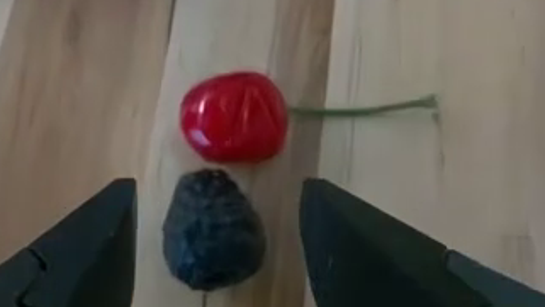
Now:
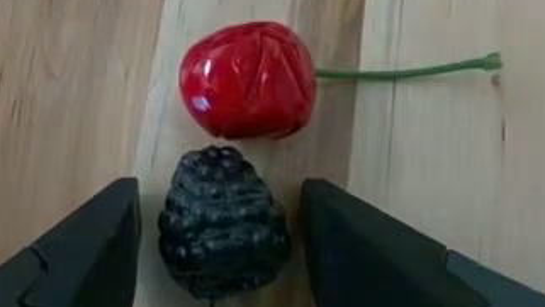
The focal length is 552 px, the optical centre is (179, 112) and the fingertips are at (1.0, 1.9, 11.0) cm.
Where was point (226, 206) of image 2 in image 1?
[215, 215]
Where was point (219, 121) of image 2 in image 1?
[211, 149]
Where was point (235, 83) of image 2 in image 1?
[222, 120]
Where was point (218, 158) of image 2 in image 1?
[209, 178]
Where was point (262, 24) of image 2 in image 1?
[244, 74]
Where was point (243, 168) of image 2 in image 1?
[229, 186]
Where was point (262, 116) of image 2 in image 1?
[244, 145]
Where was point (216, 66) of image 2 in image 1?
[208, 107]
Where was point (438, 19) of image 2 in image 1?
[391, 65]
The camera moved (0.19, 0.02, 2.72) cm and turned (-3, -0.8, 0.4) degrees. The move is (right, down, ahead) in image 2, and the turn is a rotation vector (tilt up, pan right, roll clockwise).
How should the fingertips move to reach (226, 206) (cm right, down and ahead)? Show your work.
In image 1: (215, 215)
Lens distortion: small
Without the rotation = (215, 215) rotated by (3, 0.8, -0.4) degrees = (223, 185)
Parallax in y = 185 − 206 = -21 px
Pixels from centre = 185 − 112 = 73 px
Depth = (focal length × move down − pixels from centre × move ahead) / parallax = (552 × 0.02 − 73 × 2.72) / (-21) = (11.04 − 198.56) / (-21) = -187.52 / (-21) = 8.9 cm
Right of the camera = (x − centre x) × depth / focal length = (226 − 179) × 8.9 / 552 = 0.8 cm
Down from the camera = (y − centre y) × depth / focal length = (206 − 112) × 8.9 / 552 = 1.5 cm
From the fingertips = (right, down, depth) − fingertips = (0.8, 1.5, 8.9) − (1.0, 1.9, 11.0) = (-0.2, -0.4, -2.1) cm
Would the fingertips close on that exact spot? maybe
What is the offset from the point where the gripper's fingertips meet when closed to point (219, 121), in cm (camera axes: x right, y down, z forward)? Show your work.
In image 1: (211, 149)
Lens distortion: small
Without the rotation = (211, 149) rotated by (3, 0.8, -0.4) degrees = (219, 120)
Parallax in y = 120 − 121 = -1 px, too small to triangulate
Estimated depth ≈ 10.1 cm
Right of the camera = (x − centre x) × depth / focal length = (219 − 179) × 10.1 / 552 = 0.7 cm
Down from the camera = (y − centre y) × depth / focal length = (121 − 112) × 10.1 / 552 = 0.2 cm
From the fingertips = (right, down, depth) − fingertips = (0.7, 0.2, 10.1) − (1.0, 1.9, 11.0) = (-0.3, -1.7, -0.9) cm
Would the fingertips close on that exact spot? no
